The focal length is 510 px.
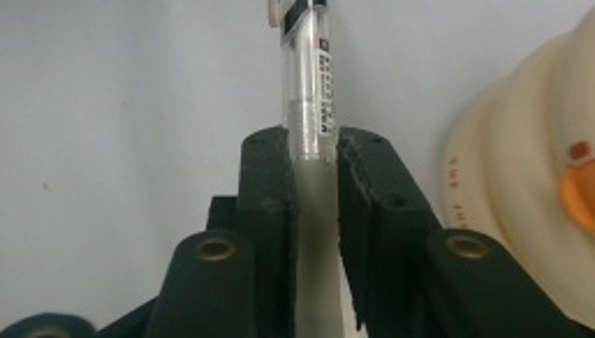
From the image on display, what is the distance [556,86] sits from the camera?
13.5 centimetres

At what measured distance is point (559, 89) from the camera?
0.439 ft

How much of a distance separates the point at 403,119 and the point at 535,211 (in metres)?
0.079

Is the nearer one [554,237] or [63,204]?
[554,237]

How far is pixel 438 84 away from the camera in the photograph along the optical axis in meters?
0.220

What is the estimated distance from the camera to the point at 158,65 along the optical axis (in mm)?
198

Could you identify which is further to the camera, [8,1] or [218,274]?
[8,1]

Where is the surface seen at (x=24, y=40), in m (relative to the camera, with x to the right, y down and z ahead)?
(-0.108, -0.051, 0.190)

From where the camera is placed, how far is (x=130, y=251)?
17.8 centimetres

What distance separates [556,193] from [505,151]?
30 mm

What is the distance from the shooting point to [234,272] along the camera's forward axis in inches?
2.56

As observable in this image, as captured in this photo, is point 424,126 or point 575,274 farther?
point 424,126

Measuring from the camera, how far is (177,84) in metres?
0.197

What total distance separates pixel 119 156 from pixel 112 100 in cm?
2.3

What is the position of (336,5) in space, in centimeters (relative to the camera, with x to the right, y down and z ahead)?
(1.7, -7.3, 22.2)

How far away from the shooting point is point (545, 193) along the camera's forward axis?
0.141 m

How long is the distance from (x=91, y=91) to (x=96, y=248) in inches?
2.39

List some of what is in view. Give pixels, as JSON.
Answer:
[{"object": "clear pen", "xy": [304, 38]}]
